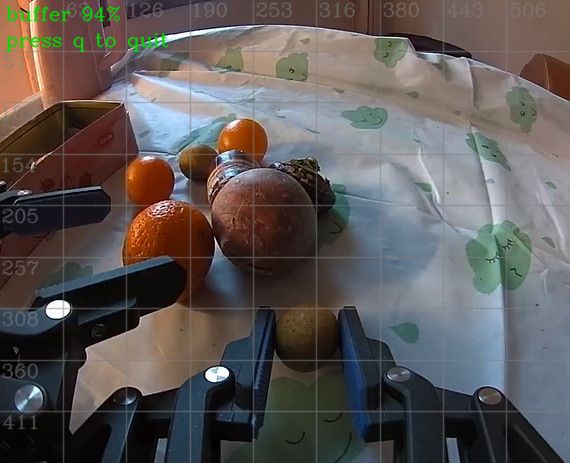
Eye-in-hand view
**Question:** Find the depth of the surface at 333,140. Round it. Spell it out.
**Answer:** Twenty-four centimetres

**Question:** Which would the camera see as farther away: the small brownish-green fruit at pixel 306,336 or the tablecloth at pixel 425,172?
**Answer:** The tablecloth

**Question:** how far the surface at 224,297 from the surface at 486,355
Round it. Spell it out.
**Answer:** Thirteen centimetres

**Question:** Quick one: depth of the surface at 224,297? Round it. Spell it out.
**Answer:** Fourteen centimetres

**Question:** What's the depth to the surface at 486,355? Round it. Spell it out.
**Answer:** Eleven centimetres

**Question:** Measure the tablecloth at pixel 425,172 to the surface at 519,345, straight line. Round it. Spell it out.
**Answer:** Fourteen centimetres

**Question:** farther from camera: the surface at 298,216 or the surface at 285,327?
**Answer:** The surface at 298,216

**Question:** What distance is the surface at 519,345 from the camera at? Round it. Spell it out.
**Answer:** Eleven centimetres

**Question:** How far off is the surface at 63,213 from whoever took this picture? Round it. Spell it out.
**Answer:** Twelve centimetres

